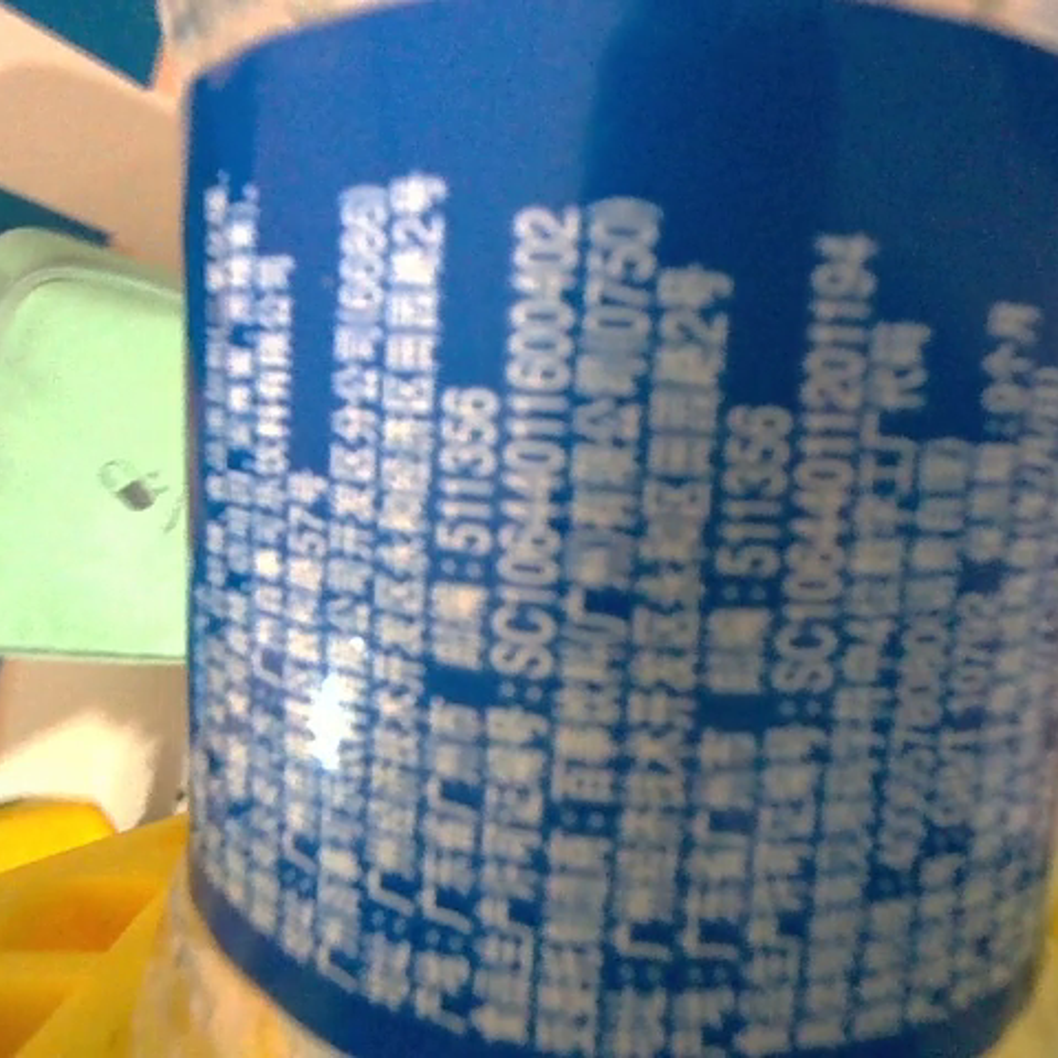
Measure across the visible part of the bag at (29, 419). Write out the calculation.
Real span ≈ 26.2 cm
Endpoints: (29, 230), (29, 653)
Apparent span = 653 - 230 = 423 px
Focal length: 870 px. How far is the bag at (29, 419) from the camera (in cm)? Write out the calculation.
Distance = focal length * real span / apparent span = 870 * 26.2 / 423 = 53.9 cm
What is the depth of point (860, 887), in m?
0.06
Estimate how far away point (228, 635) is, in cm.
6.1
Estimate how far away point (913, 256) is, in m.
0.05
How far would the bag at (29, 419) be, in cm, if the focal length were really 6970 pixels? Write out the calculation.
Distance = focal length * real span / apparent span = 6970 * 26.2 / 423 = 431.7 cm
